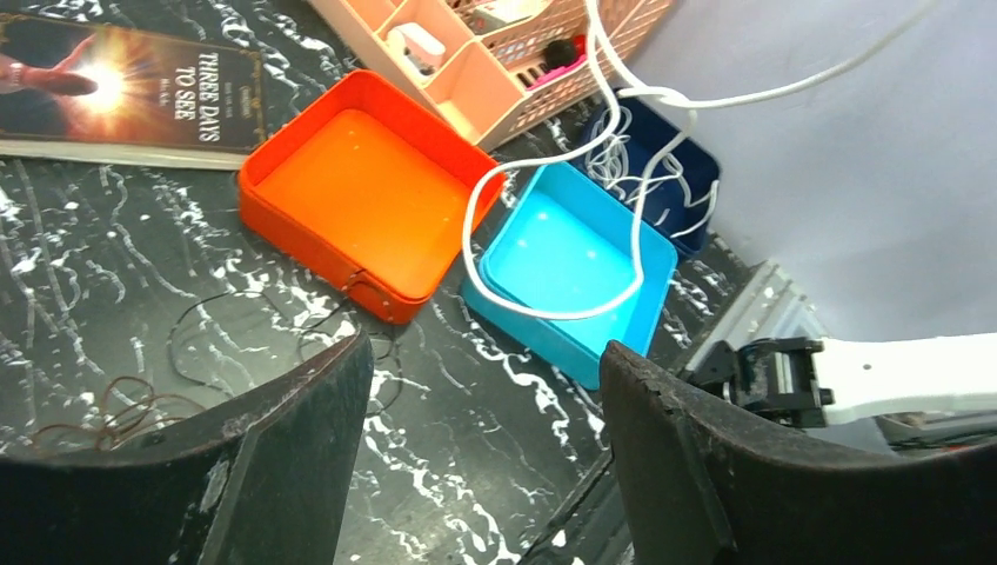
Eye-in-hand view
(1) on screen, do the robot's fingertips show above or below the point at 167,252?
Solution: Below.
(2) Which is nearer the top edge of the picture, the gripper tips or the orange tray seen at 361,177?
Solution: The orange tray seen at 361,177.
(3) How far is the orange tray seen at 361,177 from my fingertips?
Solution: ~0.397 metres.
